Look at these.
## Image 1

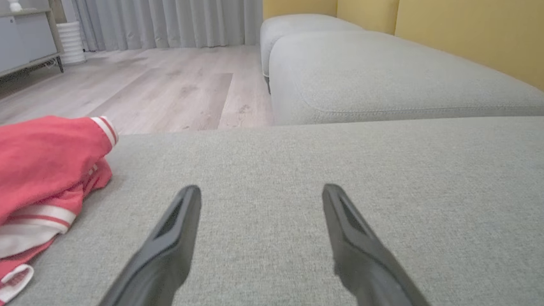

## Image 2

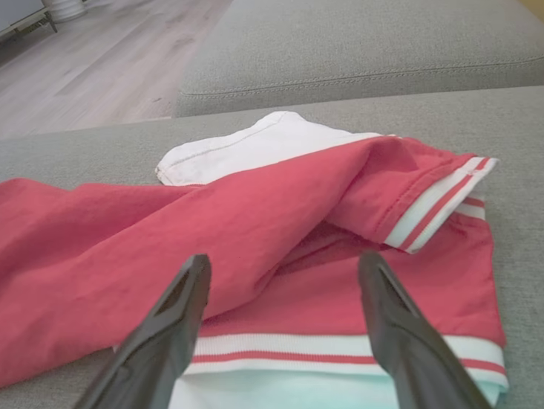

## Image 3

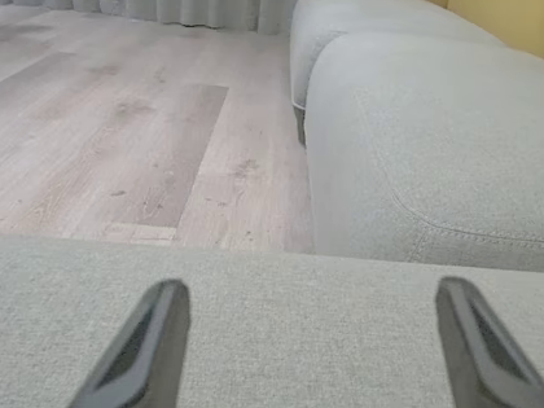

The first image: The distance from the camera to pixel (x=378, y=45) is 1085 millimeters.
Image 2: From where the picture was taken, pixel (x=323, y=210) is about 167 millimeters away.
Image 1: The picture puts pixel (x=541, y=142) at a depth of 354 millimeters.
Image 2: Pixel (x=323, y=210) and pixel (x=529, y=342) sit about 101 millimeters from each other.
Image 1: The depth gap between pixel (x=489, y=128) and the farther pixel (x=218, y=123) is 1056 millimeters.
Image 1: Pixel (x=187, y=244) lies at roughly 83 millimeters from the camera.
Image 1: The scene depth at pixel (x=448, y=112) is 618 millimeters.
